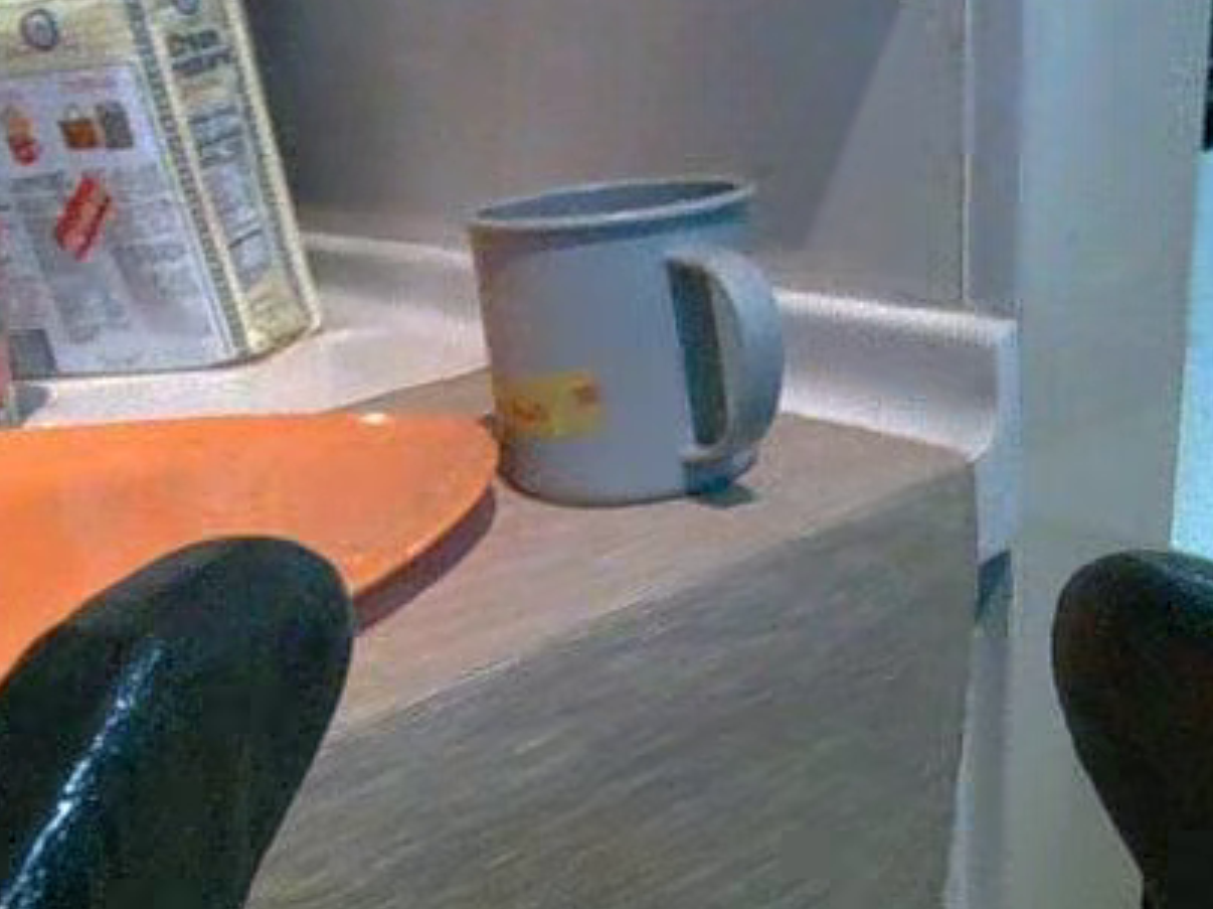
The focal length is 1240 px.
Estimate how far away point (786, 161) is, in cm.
39.8
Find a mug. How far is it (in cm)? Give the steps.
Pixel: (632, 324)
Endpoints: (494, 360), (777, 319)
Size in the image = sqrt((777 - 494)^2 + (360 - 319)^2) = 286 px
Actual size ≈ 7.8 cm
Distance = focal length * actual size / size in the image = 1240 * 7.8 / 286 = 33.8 cm
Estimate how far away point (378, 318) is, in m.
0.617
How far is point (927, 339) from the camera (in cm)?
36.3
